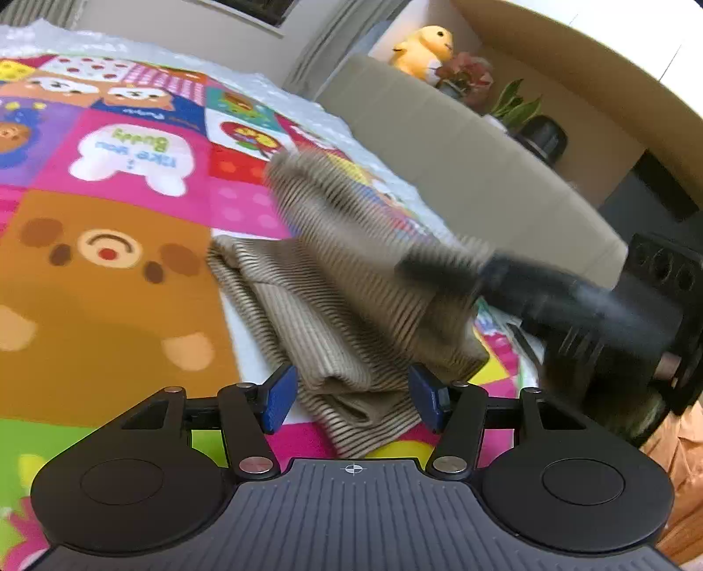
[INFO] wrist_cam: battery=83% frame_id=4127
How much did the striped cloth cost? Can't tell from the photo.
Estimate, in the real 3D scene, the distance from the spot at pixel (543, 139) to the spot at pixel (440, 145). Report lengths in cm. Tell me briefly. It's about 51.2 cm.
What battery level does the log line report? The log line reports a battery level of 83%.
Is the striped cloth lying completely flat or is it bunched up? The striped cloth is bunched up, with part of it raised.
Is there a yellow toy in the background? Yes, there is a yellow toy in the background.
